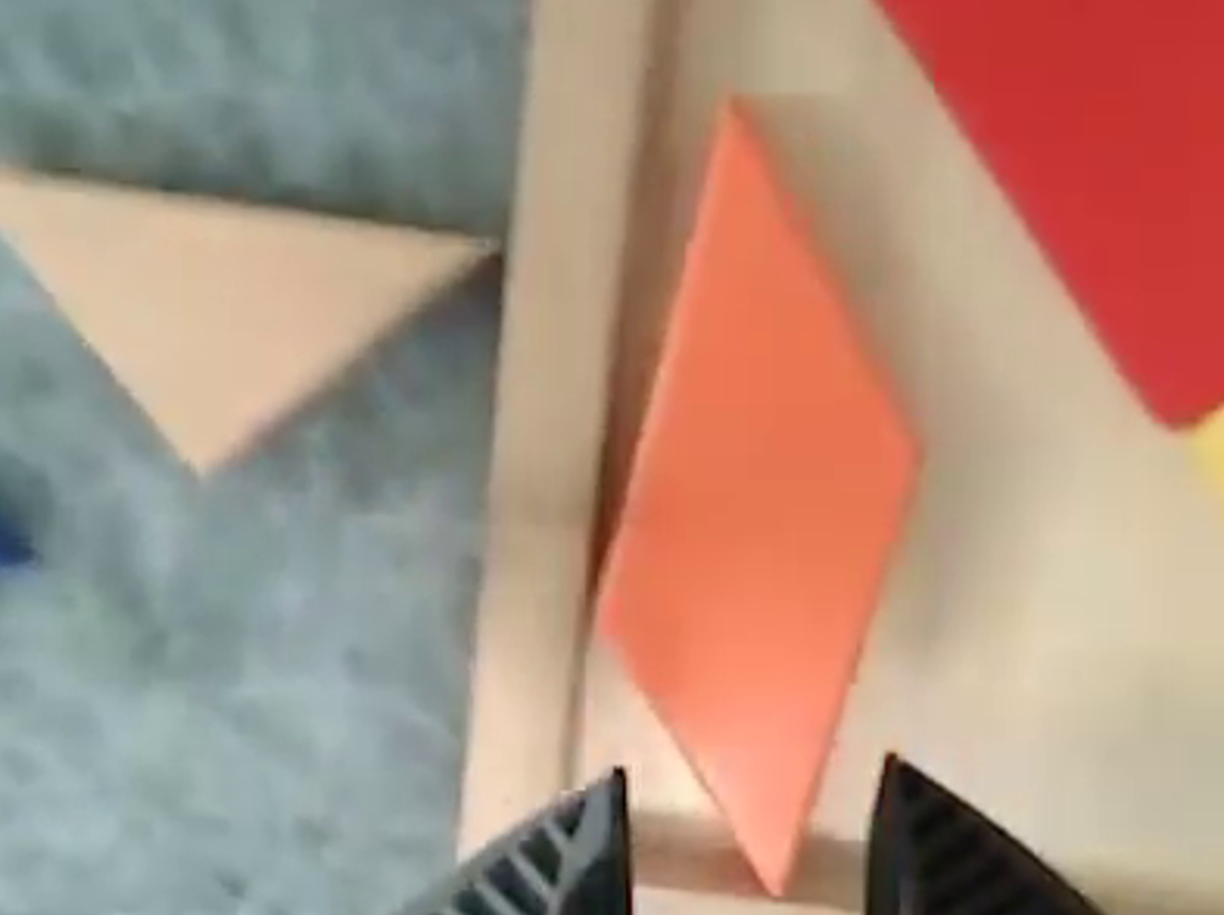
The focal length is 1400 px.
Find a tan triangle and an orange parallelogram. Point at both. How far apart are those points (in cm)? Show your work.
Tan triangle: pixel (210, 303), depth ≈ 12.9 cm
Orange parallelogram: pixel (761, 518), depth ≈ 13.3 cm
Offset in the image plane ≈ 5.4 cm
Depth offset = 13.3 − 12.9 = 0.4 cm
Straight-line distance = √(offset in the image plane² + depth offset²) = √(5.4² + 0.4²) = 5.4 cm
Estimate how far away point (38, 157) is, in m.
0.133
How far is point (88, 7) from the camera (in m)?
0.129
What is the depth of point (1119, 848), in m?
0.153
